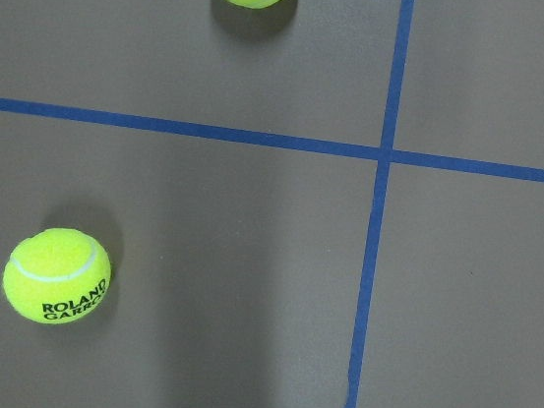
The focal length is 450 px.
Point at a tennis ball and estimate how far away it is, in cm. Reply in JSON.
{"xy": [57, 270], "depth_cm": 30.5}
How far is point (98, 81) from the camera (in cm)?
36.0
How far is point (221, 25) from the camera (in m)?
0.358
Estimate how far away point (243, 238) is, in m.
0.365
